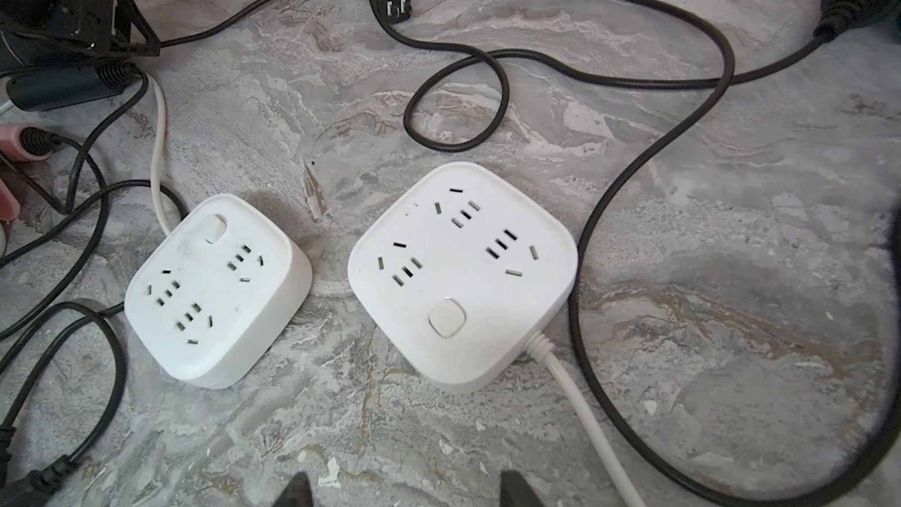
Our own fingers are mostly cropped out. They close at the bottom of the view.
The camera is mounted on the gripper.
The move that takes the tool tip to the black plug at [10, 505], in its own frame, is 22.5 centimetres left, 11.6 centimetres down and 7.4 centimetres forward.
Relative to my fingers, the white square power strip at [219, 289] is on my left.
